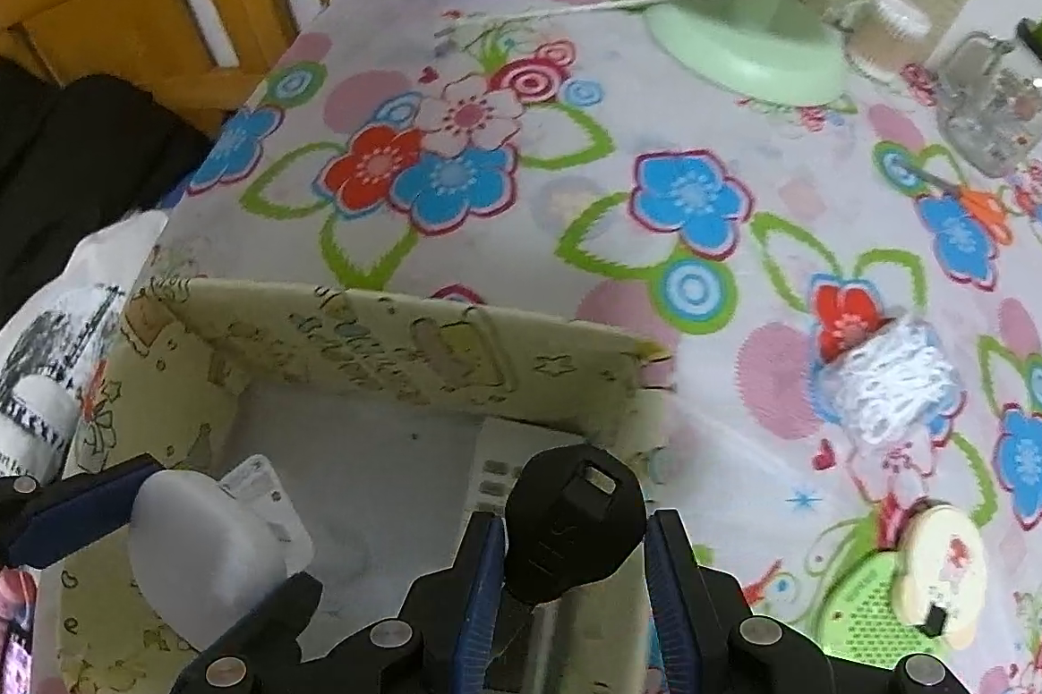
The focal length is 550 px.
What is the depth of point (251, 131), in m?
0.30
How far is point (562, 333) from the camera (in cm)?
16.8
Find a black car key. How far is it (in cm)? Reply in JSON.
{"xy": [575, 513], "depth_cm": 12.0}
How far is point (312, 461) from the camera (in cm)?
23.2
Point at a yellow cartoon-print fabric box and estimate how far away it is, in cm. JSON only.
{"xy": [192, 344], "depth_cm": 18.5}
